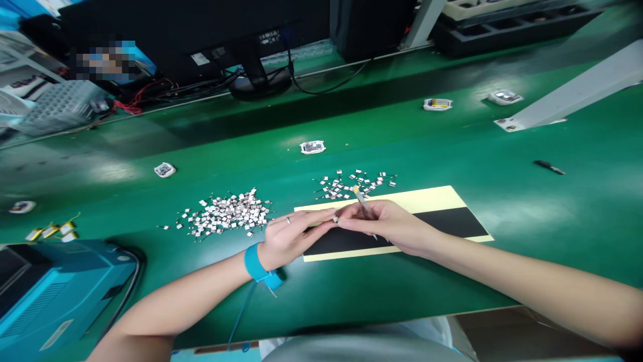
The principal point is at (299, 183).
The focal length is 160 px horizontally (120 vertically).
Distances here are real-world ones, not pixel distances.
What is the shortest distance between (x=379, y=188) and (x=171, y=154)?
0.514 metres

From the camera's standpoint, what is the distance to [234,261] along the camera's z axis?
21.7cm

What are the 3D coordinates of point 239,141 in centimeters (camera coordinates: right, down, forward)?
(-15.1, -14.2, 39.5)

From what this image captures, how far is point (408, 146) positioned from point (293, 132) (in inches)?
9.82

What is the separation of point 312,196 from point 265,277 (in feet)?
0.549

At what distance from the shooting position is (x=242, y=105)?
1.646ft

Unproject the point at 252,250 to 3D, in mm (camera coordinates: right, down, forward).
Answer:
(-63, 121, 214)

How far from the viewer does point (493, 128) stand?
0.299 meters

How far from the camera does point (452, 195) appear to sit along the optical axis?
25.1 cm

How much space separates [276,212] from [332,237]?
0.358 ft

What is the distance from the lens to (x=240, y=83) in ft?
1.551

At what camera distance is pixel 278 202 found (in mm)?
286

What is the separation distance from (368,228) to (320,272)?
12.8 centimetres

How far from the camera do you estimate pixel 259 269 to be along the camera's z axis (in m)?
0.198

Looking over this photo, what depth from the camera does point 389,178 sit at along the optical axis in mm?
276

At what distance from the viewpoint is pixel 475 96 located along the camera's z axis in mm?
344

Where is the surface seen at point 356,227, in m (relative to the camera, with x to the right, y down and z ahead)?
(0.067, 0.067, 0.181)
